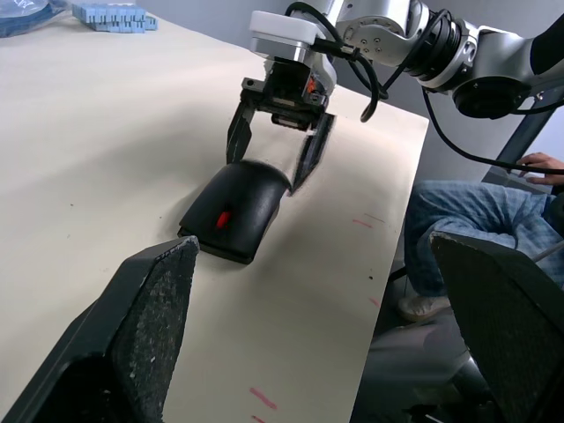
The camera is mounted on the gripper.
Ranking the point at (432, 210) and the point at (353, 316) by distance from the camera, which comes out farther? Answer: the point at (432, 210)
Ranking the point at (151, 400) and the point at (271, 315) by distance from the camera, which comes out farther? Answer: the point at (271, 315)
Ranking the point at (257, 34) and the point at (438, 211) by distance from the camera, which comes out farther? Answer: the point at (438, 211)
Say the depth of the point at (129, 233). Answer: 246 millimetres
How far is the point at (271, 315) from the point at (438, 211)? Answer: 874 millimetres
